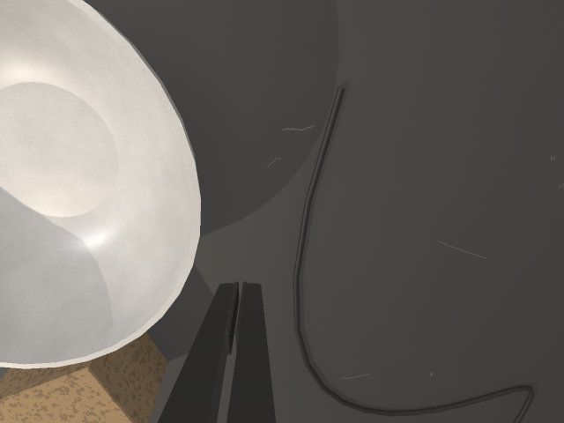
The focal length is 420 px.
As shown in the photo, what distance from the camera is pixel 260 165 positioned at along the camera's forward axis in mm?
235

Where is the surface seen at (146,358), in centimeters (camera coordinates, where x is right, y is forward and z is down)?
(-8.6, 27.1, 9.4)

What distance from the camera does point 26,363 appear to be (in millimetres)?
210

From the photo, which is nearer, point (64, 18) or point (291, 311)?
point (64, 18)

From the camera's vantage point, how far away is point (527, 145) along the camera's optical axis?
231mm

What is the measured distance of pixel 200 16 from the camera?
0.205 meters

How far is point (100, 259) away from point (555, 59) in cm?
26.3

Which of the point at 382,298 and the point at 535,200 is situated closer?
the point at 535,200

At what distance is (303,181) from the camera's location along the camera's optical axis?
0.784ft

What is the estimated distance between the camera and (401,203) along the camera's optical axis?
0.245m

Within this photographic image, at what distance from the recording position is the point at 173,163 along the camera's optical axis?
0.208 meters

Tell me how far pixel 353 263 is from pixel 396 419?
141 millimetres

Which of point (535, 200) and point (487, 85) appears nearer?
point (487, 85)

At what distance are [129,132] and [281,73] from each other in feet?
0.278

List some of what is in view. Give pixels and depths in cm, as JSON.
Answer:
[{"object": "box", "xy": [87, 389], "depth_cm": 22.6}, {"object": "bowl", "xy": [86, 188], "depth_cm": 23.6}]

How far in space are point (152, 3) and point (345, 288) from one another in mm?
191

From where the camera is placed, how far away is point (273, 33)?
208 millimetres

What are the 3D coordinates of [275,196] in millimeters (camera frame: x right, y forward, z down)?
(-4, 243, -9)
